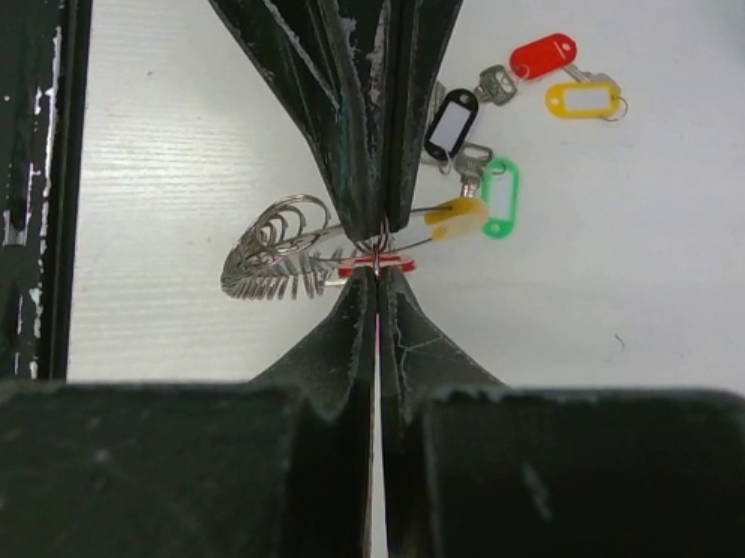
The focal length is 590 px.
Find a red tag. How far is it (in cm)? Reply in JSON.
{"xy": [552, 53], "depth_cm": 36.9}
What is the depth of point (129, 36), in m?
0.329
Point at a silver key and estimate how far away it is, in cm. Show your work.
Position in the image: (498, 89)
Edge pixels: (483, 70), (505, 103)
Size in pixels = √((505 − 483)² + (103 − 70)²) = 40 px
Physical size ≈ 2.4 cm
Depth = focal length × physical size / size in pixels = 590 × 2.4 / 40 = 35.4 cm
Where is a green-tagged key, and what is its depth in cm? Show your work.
Position in the image: (501, 179)
Edge pixels: (500, 158), (500, 237)
Size in pixels = 237 − 158 = 79 px
Physical size ≈ 4.8 cm
Depth = focal length × physical size / size in pixels = 590 × 4.8 / 79 = 35.8 cm
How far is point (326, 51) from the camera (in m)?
0.126
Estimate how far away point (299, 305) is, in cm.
31.9
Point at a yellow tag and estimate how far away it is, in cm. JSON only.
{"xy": [571, 101], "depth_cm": 36.8}
